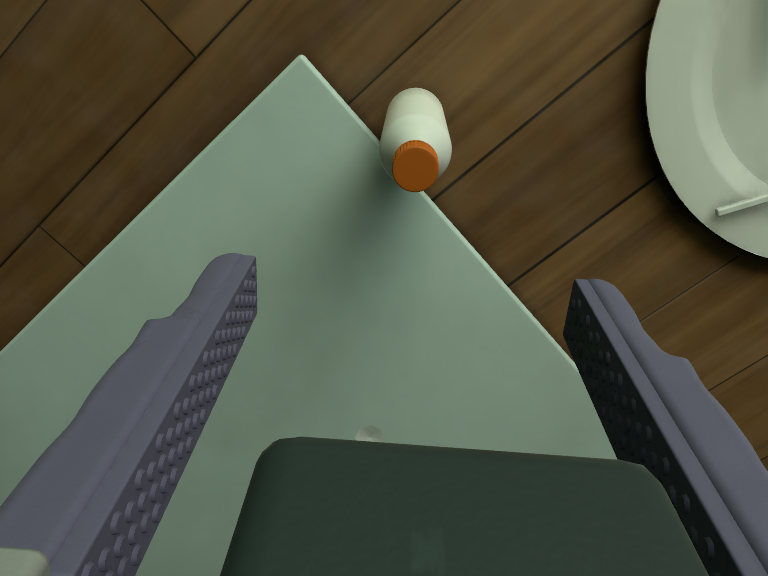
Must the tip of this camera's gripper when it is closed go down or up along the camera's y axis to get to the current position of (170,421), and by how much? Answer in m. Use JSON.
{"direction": "down", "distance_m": 0.020}

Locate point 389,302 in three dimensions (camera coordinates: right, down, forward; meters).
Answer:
(0.005, 0.014, 0.602)

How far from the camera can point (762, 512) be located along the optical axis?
90mm

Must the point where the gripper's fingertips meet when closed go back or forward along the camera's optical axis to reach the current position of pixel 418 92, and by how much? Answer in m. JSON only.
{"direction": "forward", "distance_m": 0.335}

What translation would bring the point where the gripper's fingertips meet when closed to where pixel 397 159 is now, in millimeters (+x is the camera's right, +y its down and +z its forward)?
(0, -77, 208)

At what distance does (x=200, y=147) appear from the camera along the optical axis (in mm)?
561

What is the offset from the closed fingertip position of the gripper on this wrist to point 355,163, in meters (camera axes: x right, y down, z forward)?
(-0.032, -0.108, 0.380)

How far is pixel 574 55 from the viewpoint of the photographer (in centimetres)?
51.7

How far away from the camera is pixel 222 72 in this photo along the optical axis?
1.752ft

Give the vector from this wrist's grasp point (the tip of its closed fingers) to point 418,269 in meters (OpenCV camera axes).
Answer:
(0.024, -0.019, 0.418)

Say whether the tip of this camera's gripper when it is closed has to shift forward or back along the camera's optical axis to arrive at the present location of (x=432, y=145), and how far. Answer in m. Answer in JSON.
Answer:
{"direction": "forward", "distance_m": 0.236}

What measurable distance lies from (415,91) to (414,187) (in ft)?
0.516

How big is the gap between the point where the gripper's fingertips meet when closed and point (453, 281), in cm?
42.6

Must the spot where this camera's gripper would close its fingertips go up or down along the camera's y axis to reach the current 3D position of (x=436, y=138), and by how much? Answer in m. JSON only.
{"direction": "up", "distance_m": 0.097}

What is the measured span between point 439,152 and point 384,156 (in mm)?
36

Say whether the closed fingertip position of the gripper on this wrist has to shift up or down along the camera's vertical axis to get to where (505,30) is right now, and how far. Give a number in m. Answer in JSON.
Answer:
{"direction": "up", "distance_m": 0.206}

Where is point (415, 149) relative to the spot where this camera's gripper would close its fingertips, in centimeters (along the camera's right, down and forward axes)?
(1.1, -8.2, 20.5)

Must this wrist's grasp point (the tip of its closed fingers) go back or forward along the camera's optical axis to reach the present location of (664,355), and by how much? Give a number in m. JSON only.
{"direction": "back", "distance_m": 0.039}

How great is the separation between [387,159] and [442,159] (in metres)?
0.036

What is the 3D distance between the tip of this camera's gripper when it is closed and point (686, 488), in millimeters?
86
